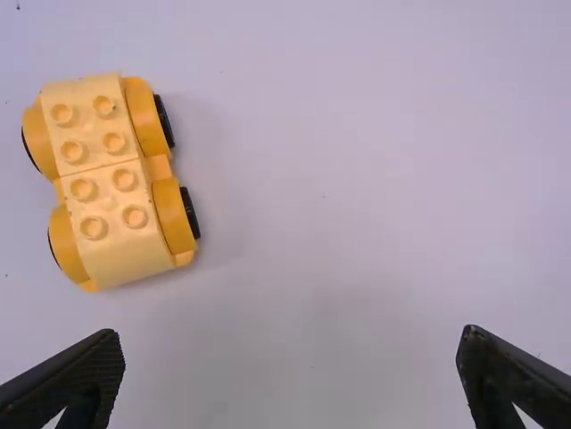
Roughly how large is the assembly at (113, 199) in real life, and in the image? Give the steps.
Physical span: about 8.8 cm
Edge pixels: (79, 79), (136, 280)
Span in the image = sqrt((136 - 79)^2 + (280 - 79)^2) = 209 px
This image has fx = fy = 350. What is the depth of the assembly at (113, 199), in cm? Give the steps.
Distance from the camera = focal length * physical span / span in the image = 350 * 8.8 / 209 = 14.7 cm
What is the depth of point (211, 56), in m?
0.197
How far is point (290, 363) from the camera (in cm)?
18.1
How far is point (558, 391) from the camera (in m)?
0.061
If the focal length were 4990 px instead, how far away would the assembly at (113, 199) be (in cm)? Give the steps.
Distance from the camera = focal length * physical span / span in the image = 4990 * 8.8 / 209 = 210.1 cm
